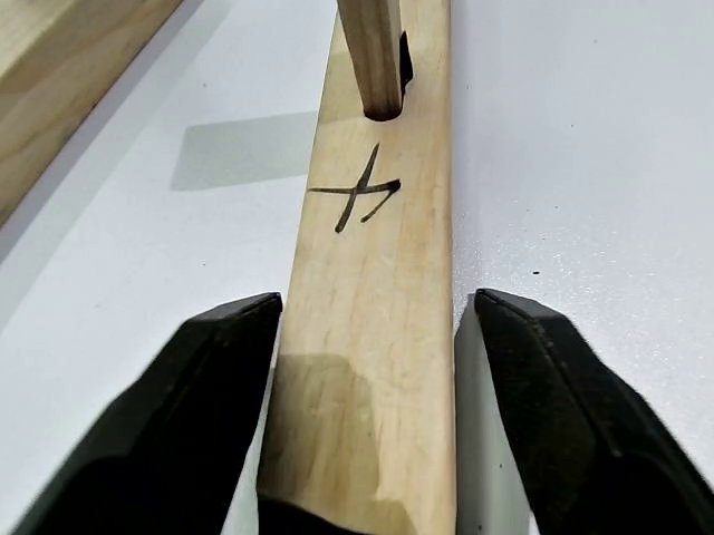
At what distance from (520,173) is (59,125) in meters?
0.17

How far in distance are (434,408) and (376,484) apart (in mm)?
19

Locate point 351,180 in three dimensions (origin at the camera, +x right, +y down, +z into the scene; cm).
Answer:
(-0.5, -3.1, 10.1)

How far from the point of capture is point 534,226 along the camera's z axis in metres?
0.10

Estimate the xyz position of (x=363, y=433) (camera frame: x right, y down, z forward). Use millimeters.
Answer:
(-1, 32, 73)

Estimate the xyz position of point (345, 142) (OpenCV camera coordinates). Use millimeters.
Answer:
(-8, -45, 107)

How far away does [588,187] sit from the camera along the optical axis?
0.348 ft

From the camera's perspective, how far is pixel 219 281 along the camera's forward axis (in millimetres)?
109

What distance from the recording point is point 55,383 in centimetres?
10.2

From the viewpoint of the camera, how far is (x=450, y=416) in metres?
0.07

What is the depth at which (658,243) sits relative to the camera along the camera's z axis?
0.10 metres

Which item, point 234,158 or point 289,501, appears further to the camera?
point 234,158

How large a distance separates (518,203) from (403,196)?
0.127 feet

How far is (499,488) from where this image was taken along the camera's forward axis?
8.3 centimetres

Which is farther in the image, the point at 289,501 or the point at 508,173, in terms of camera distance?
the point at 508,173

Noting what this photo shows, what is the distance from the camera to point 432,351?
7.8cm

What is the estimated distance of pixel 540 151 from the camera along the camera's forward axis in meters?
0.11

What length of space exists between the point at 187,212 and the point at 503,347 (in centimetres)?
11.0

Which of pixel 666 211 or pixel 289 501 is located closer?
pixel 289 501

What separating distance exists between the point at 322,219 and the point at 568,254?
73mm

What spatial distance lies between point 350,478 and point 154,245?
98mm
